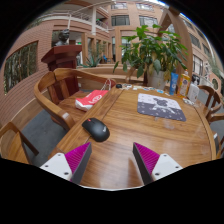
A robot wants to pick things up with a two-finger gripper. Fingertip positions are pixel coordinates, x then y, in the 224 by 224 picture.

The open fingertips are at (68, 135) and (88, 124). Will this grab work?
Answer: No

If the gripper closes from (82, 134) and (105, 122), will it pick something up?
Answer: Yes

